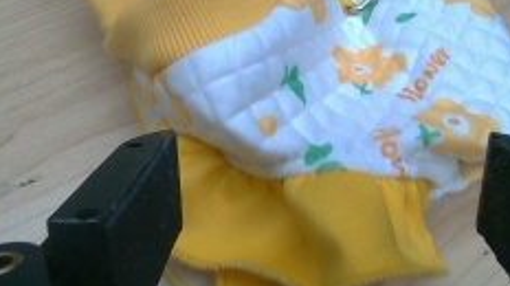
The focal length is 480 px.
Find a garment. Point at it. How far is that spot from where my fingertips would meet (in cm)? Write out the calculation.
Where the fingertips would meet: pixel (326, 168), depth ~ 11.4 cm
Garment: pixel (333, 108), depth ~ 15.8 cm
Forward = object depth - fingertip depth = 15.8 - 11.4 = 4.4 cm
Right of the fingertips ~ 0.6 cm
Down from the fingertips ~ -1.7 cm
Straight-line distance = sqrt(forward**2 + right**2 + down**2) = sqrt(4.4**2 + 0.6**2 + (-1.7)**2) = 4.8 cm
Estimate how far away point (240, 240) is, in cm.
13.8
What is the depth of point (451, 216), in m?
0.174
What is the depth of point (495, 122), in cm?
15.5
